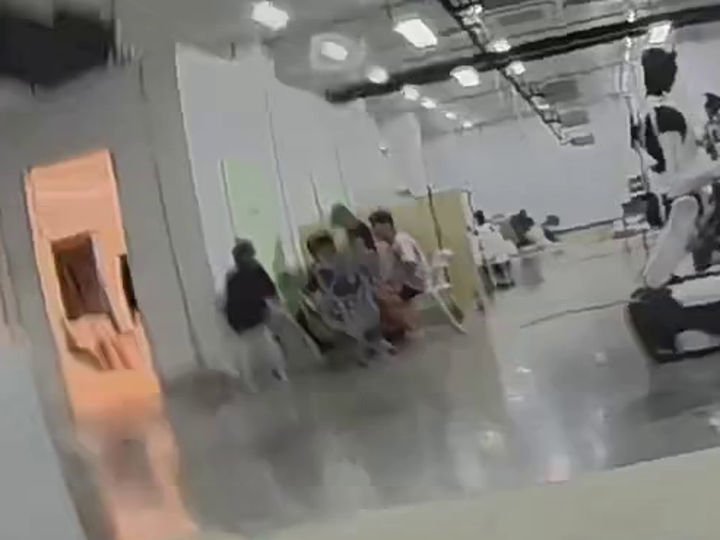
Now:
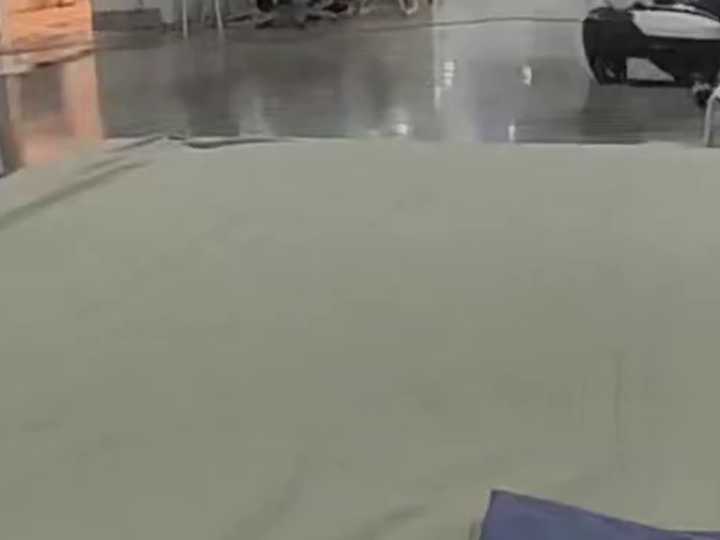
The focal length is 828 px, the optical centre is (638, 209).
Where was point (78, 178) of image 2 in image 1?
out of view
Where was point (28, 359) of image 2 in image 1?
out of view
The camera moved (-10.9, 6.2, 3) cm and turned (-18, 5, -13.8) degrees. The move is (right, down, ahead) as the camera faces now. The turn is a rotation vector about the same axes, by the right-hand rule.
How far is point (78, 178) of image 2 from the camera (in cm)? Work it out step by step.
Same point in image 1: out of view, so can't triangulate
Depth ≈ 93.9 cm
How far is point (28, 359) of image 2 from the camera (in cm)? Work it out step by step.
Same point in image 1: out of view, so can't triangulate
Depth ≈ 51.4 cm
